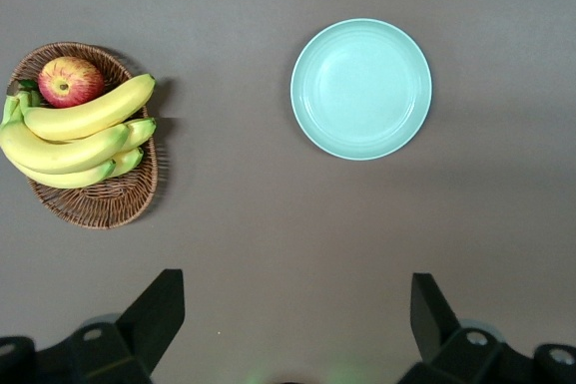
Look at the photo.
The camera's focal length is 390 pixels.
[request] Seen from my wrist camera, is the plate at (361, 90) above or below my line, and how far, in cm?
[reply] up by 11.2cm
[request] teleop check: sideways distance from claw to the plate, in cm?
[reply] right by 6.7cm
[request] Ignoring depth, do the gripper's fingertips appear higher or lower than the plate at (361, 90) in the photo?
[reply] lower
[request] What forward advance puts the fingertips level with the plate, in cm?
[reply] 41.3cm
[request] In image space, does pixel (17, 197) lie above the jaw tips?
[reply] yes
